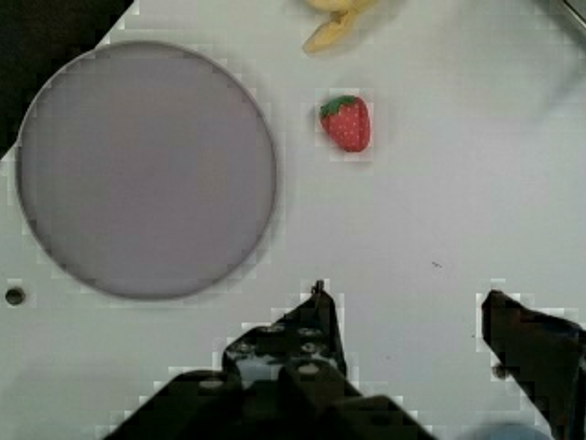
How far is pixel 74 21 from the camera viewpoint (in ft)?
3.766

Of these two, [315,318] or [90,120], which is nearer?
[315,318]

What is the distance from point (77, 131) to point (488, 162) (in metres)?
0.359

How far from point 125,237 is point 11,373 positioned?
15.6cm

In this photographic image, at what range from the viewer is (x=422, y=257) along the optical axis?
1.675 feet

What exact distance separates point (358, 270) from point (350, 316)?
0.138 ft

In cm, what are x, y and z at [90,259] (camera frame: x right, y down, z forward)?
(-17.2, 3.3, 48.5)

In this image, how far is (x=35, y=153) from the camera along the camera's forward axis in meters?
0.475

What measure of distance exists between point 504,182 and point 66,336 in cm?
41.2

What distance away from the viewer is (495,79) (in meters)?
0.505

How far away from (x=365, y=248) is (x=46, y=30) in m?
0.944

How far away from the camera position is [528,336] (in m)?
0.147

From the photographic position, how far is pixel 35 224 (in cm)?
48.3

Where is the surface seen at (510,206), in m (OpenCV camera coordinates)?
(0.197, -0.013, 0.511)

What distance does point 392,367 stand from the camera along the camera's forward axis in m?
0.514

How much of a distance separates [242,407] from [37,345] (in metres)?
0.453

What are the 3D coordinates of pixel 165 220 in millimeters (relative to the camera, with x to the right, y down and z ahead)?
(-110, 1, 491)

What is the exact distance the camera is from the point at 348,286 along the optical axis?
1.671 ft

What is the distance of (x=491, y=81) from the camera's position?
50.5cm

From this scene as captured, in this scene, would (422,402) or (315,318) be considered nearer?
(315,318)
